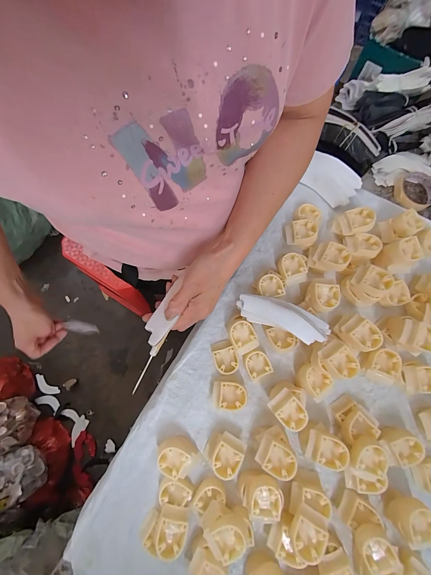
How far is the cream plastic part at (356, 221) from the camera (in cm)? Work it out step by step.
Edge pixels: (331, 226), (376, 217)
True span ≈ 9.3 cm
Span in the image = √((376 − 331)² + (226 − 217)²) = 46 px
Focal length ≈ 250 px
Distance from the camera = focal length × true span / span in the image = 250 × 9.3 / 46 = 50.5 cm
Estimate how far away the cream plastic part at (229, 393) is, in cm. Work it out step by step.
Edge pixels: (212, 396), (247, 396)
True span ≈ 6.4 cm
Span in the image = 247 − 212 = 35 px
Distance from the camera = focal length × true span / span in the image = 250 × 6.4 / 35 = 45.7 cm
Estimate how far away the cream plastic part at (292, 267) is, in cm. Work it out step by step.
Edge pixels: (292, 252), (292, 285)
True span ≈ 6.5 cm
Span in the image = 285 − 252 = 33 px
Distance from the camera = focal length × true span / span in the image = 250 × 6.5 / 33 = 49.2 cm
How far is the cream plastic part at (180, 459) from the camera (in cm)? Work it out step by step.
Edge pixels: (177, 434), (177, 478)
True span ≈ 7.5 cm
Span in the image = 478 − 434 = 44 px
Distance from the camera = focal length × true span / span in the image = 250 × 7.5 / 44 = 42.6 cm
